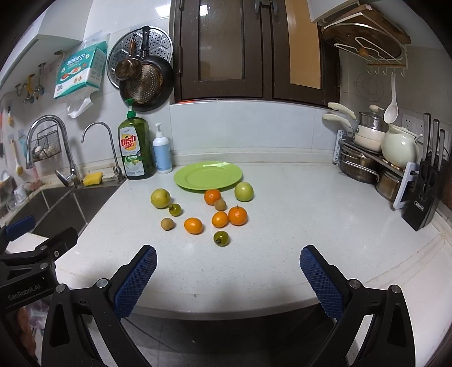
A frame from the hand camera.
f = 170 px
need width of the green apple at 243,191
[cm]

About 4.8 cm across.

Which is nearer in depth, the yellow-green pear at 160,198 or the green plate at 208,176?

The yellow-green pear is in front.

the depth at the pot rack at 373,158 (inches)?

The camera is 17.8 in from the pot rack at 373,158.

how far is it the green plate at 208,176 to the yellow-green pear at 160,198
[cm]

~21.5 cm

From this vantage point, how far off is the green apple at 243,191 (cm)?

The green apple at 243,191 sits about 42.8 cm away.

